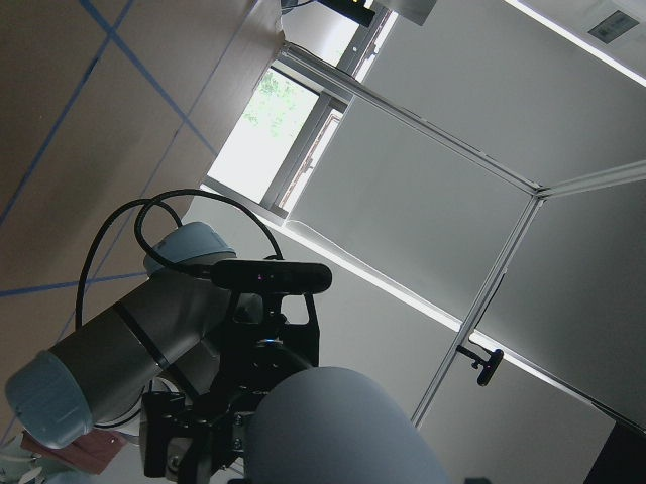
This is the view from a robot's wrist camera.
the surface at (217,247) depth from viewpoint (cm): 47.0
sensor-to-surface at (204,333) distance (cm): 40.5
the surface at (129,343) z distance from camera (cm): 36.7
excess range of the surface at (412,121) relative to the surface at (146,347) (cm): 89.8
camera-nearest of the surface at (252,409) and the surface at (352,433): surface at (352,433)
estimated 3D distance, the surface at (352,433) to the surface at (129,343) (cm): 25.5
